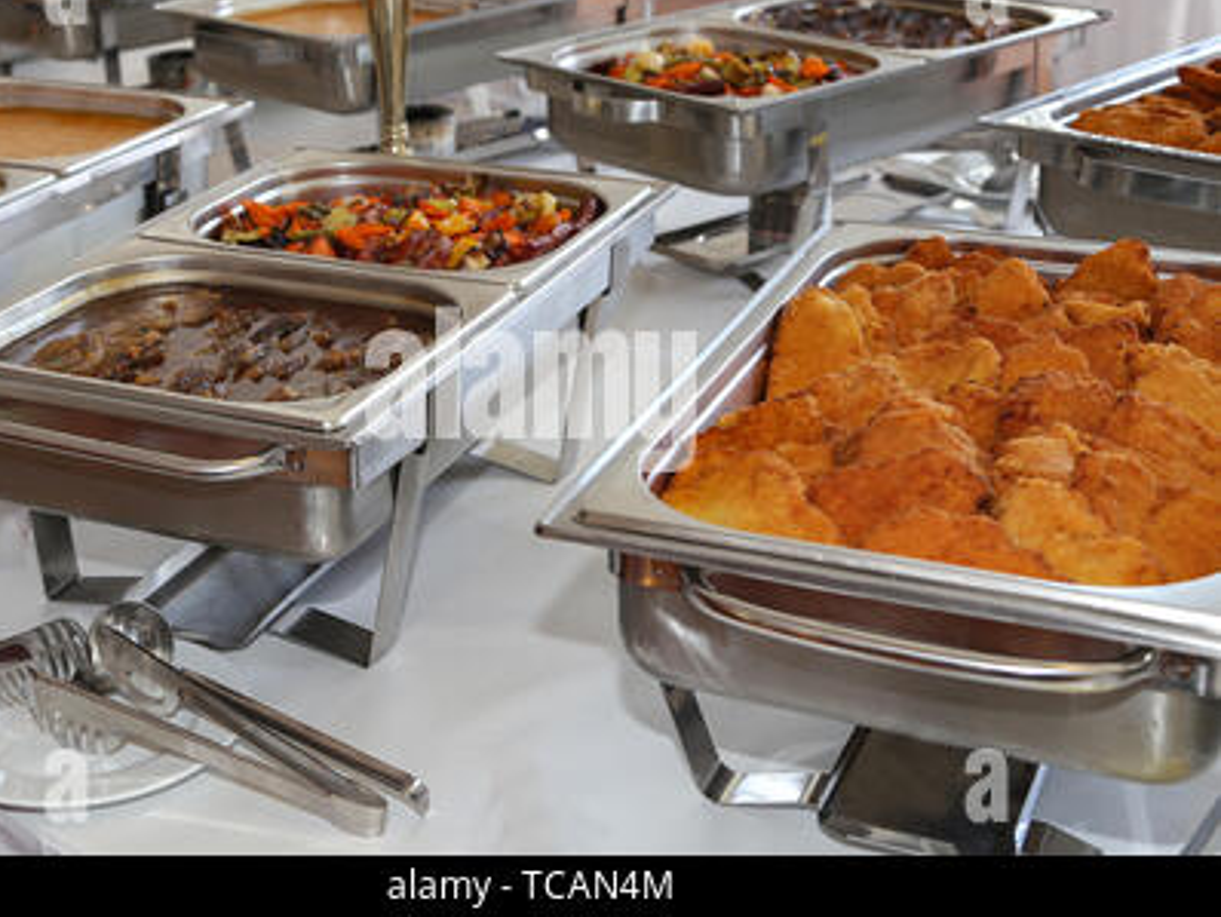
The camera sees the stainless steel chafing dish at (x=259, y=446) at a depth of 4.4 ft.
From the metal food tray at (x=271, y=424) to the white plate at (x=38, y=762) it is 0.7 ft.
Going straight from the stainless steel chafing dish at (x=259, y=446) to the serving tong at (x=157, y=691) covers 0.5 ft.
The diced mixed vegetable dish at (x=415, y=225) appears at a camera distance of 5.3 ft.
